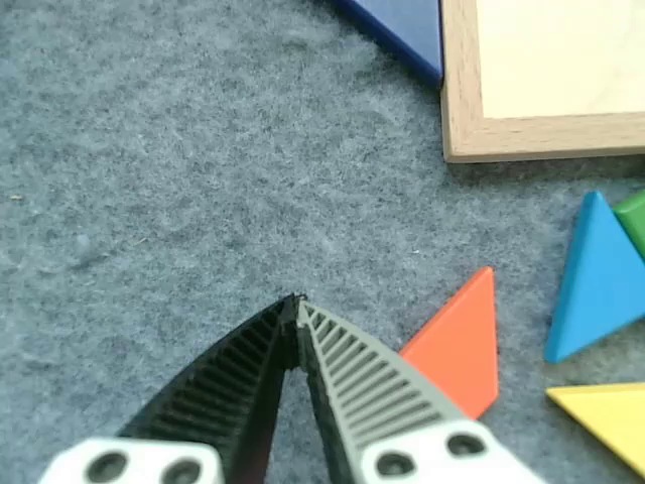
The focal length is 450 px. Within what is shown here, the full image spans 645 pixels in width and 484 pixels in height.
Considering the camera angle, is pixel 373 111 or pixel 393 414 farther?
pixel 373 111

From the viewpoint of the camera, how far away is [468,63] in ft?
0.411

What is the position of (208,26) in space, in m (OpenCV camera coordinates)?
(-0.035, -0.066, 0.140)

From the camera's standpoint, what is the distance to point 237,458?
7.6 cm

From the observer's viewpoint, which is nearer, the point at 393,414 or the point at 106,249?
the point at 393,414

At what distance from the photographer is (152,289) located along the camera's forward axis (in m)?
0.135

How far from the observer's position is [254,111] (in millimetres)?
137

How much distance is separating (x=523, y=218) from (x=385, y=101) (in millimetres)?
52

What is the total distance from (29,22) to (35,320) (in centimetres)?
9.3

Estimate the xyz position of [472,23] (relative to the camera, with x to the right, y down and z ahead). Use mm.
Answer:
(41, -60, 126)

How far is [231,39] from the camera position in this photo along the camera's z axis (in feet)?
0.456

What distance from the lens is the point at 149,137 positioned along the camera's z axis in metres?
0.138

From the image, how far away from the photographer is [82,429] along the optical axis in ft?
0.437

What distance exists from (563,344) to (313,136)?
89 mm

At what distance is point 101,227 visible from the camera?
0.450 ft

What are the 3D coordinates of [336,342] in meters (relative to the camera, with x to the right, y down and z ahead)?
(0.003, 0.023, 0.105)

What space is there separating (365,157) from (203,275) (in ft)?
0.194

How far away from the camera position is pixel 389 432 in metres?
0.079

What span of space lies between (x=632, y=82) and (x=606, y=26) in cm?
1.7
